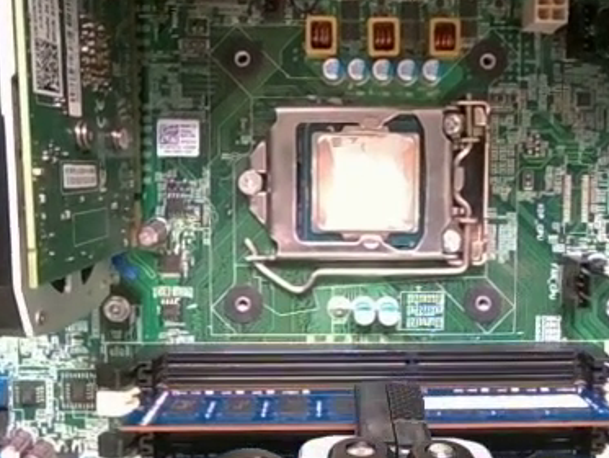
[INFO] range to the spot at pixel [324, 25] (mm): 188
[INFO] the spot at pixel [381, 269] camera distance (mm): 197
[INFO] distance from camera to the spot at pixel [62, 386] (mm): 207
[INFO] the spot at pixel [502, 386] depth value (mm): 191
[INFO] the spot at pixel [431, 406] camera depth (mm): 178
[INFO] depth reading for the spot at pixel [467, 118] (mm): 193
